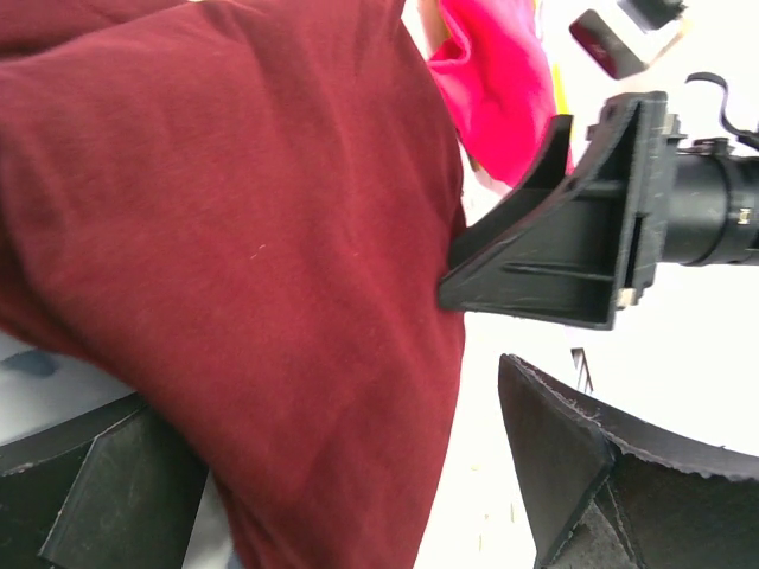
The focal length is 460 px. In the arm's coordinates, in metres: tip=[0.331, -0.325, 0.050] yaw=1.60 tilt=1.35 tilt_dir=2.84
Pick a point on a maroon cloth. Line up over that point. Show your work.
Maroon cloth: at (230, 177)
Where the gripper would land: (337, 367)
Error right in the image ≈ -0.050 m
Error up in the image ≈ 0.047 m
Image right, in the arm's axes = (cos(yaw), sin(yaw)) = (cos(1.60), sin(1.60)) = (-0.029, 1.000)
Image up, in the arm's axes = (-sin(yaw), cos(yaw)) = (-1.000, -0.029)
Move = error right * image right + error up * image up = -0.050 * (-0.029, 1.000) + 0.047 * (-1.000, -0.029) = (-0.046, -0.051) m
Goal = tip + move = (0.331, -0.325) + (-0.046, -0.051) = (0.285, -0.376) m
Distance to move = sqrt((-0.046)^2 + (-0.051)^2) = 0.069 m
Lined up to begin with (within 0.02 m)? 0.069 >= 0.02, so no
